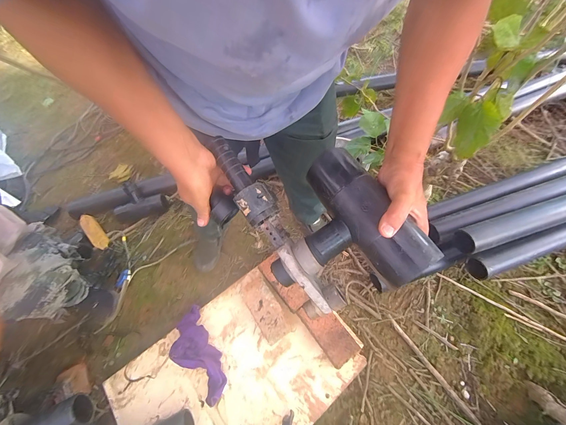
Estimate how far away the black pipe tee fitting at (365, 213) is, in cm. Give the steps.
Opposite edges: (317, 158), (422, 274)
Physical span ≈ 25.0 cm
Apparent span = √((422 − 317)² + (274 − 158)²) = 156 px
Focal length ≈ 250 px
Distance from the camera = focal length × physical span / apparent span = 250 × 25.0 / 156 = 40.1 cm
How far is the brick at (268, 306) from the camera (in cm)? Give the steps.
Opposite edges: (241, 278), (286, 334)
Physical span ≈ 27.8 cm
Apparent span = √((286 − 241)² + (334 − 278)²) = 72 px
Distance from the camera = focal length × physical span / apparent span = 250 × 27.8 / 72 = 96.5 cm
